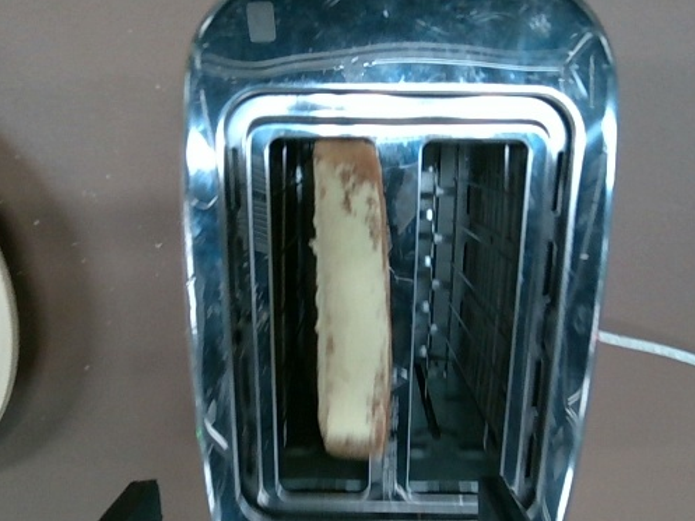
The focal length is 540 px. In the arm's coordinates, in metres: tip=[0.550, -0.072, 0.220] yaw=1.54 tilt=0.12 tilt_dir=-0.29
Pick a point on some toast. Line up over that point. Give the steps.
Toast: at (354, 303)
Where the gripper would land: (347, 302)
Offset right in the picture ≈ 0.011 m
Offset up in the picture ≈ 0.054 m
Picture right, in the arm's axes = (cos(yaw), sin(yaw)) = (cos(1.54), sin(1.54)) = (0.031, 1.000)
Picture up, in the arm's axes = (-sin(yaw), cos(yaw)) = (-1.000, 0.031)
Move = offset right * picture right + offset up * picture up = 0.011 * (0.031, 1.000) + 0.054 * (-1.000, 0.031) = (-0.054, 0.013) m
Goal = tip + move = (0.550, -0.072) + (-0.054, 0.013) = (0.496, -0.059) m
Distance to move = sqrt((-0.054)^2 + 0.013^2) = 0.056 m
Lined up already (within 0.02 m)? 0.056 >= 0.02, so no
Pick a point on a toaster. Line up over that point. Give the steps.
Toaster: at (395, 38)
Where the gripper would land: (347, 302)
Offset right in the picture ≈ 0.024 m
Offset up in the picture ≈ 0.135 m
Picture right, in the arm's axes = (cos(yaw), sin(yaw)) = (cos(1.54), sin(1.54)) = (0.031, 1.000)
Picture up, in the arm's axes = (-sin(yaw), cos(yaw)) = (-1.000, 0.031)
Move = offset right * picture right + offset up * picture up = 0.024 * (0.031, 1.000) + 0.135 * (-1.000, 0.031) = (-0.134, 0.028) m
Goal = tip + move = (0.550, -0.072) + (-0.134, 0.028) = (0.416, -0.044) m
Distance to move = sqrt((-0.134)^2 + 0.028^2) = 0.137 m
Lined up already (within 0.02 m)? 0.137 >= 0.02, so no
